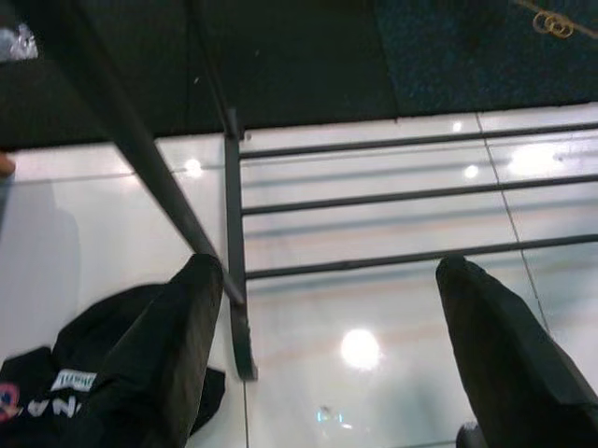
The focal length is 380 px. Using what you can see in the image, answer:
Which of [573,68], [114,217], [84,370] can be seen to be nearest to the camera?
[84,370]

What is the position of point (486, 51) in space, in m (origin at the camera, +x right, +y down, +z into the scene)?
(0.436, -0.401, 0.860)

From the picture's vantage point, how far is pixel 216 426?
611 mm

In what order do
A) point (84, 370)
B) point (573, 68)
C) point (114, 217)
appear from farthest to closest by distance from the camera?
point (573, 68) > point (114, 217) > point (84, 370)

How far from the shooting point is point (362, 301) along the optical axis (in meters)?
0.683

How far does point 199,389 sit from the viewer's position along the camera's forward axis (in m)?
0.083

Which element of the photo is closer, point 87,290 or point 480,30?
point 87,290

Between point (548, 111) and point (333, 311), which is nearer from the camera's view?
point (333, 311)

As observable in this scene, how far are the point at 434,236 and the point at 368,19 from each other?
547 mm

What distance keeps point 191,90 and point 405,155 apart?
0.488m

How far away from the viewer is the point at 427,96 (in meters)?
0.831

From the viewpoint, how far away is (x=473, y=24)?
0.880 m

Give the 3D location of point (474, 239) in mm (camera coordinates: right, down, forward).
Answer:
(343, 29, 728)

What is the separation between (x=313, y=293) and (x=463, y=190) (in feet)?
1.044

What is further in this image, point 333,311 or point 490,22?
point 490,22

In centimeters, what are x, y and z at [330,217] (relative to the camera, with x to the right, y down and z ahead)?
(6.2, -1.3, 73.8)

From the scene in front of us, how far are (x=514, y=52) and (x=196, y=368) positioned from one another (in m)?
1.030

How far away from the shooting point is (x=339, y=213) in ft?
2.433

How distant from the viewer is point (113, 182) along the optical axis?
75.9 centimetres

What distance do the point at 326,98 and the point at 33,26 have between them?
75.7 cm

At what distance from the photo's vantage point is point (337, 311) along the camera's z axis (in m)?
0.676

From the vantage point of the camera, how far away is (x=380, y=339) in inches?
26.03

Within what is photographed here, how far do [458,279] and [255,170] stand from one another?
0.702m
